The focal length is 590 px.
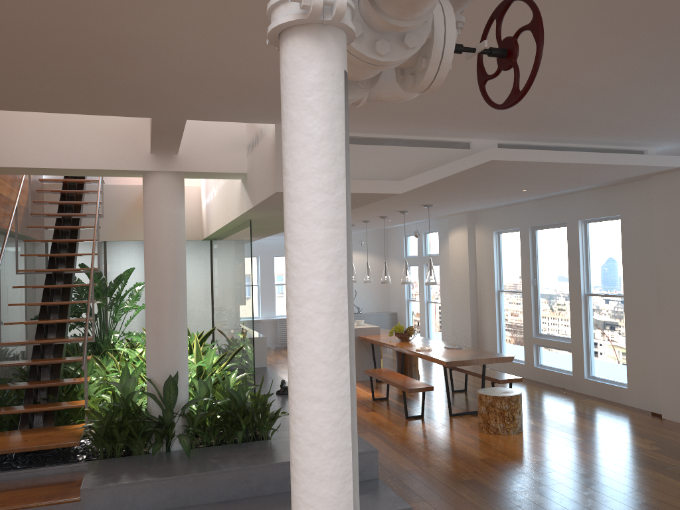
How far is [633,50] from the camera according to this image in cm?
267

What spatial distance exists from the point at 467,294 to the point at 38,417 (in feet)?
24.2

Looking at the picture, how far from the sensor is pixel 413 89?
1342 mm

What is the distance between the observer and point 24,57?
2.55 metres

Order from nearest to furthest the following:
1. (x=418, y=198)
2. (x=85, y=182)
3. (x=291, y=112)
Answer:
(x=291, y=112) < (x=418, y=198) < (x=85, y=182)

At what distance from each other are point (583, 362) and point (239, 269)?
4.80 m

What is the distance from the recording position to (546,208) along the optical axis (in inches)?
338

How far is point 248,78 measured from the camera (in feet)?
9.54

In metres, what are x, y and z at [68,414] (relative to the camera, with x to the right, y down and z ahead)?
(-2.42, 1.42, 5.25)

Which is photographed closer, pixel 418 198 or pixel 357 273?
pixel 418 198

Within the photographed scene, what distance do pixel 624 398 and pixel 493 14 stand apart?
698cm

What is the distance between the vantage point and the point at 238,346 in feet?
21.4

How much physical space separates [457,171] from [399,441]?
120 inches

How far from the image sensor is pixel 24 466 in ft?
14.4

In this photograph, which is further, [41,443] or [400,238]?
[400,238]

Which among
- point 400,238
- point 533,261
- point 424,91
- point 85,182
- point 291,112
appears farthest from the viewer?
point 400,238

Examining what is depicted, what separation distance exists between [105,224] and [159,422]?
15.6 ft

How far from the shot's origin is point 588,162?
4590 millimetres

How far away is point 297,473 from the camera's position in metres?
0.88

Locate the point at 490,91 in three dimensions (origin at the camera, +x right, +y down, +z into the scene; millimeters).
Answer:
(829, -899, 3246)

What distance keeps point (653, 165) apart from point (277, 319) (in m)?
10.1

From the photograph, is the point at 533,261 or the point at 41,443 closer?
the point at 41,443

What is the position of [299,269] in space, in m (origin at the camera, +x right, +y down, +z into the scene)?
(-0.06, 0.02, 0.87)
